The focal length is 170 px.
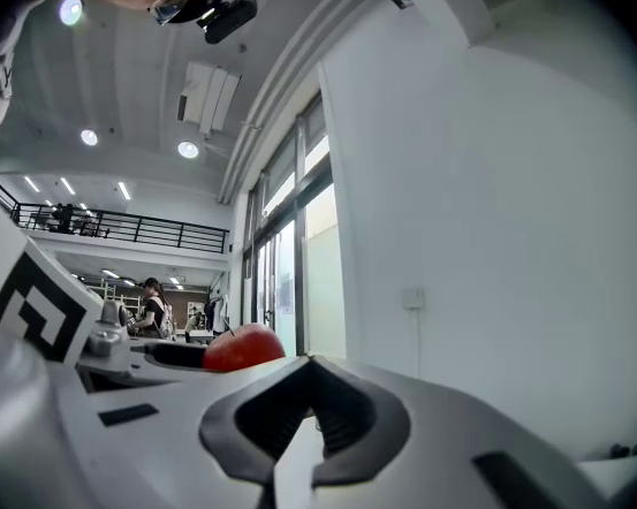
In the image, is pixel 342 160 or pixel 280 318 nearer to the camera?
pixel 342 160

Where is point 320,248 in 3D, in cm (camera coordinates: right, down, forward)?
(2.3, -6.3, 172.5)

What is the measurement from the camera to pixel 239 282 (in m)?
3.672

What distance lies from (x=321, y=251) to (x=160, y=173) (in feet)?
18.252

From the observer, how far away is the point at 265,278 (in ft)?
8.354

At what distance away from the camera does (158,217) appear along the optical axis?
367.2 cm

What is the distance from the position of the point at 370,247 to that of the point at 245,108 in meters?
4.195

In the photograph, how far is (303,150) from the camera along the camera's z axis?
241.8cm

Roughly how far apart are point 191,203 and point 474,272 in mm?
5906

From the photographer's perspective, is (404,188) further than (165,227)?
No

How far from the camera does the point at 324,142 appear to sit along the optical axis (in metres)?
2.068

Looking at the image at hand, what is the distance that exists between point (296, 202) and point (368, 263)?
1517 mm

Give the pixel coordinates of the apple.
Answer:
[244, 349]

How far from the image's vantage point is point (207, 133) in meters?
3.156

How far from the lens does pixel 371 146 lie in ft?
3.005

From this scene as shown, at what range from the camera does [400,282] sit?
68.3cm

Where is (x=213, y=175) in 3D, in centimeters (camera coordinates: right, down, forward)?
(-321.4, -249.1, 466.7)

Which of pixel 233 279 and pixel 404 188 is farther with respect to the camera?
pixel 233 279
